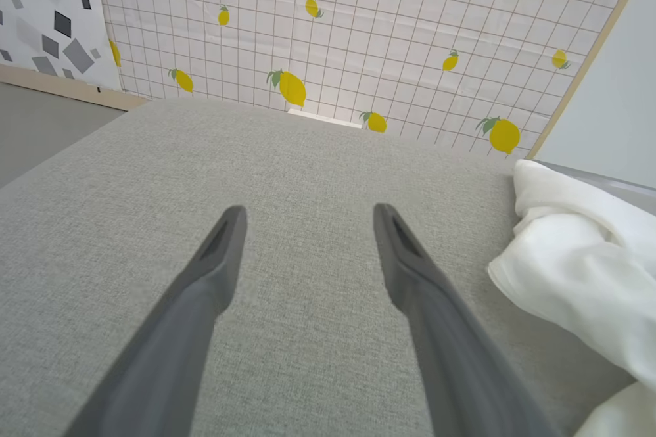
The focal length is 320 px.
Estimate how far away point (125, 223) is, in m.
0.24
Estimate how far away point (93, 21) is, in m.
0.91
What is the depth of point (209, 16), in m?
0.83
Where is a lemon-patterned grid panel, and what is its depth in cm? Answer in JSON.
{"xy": [337, 33], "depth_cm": 78.8}
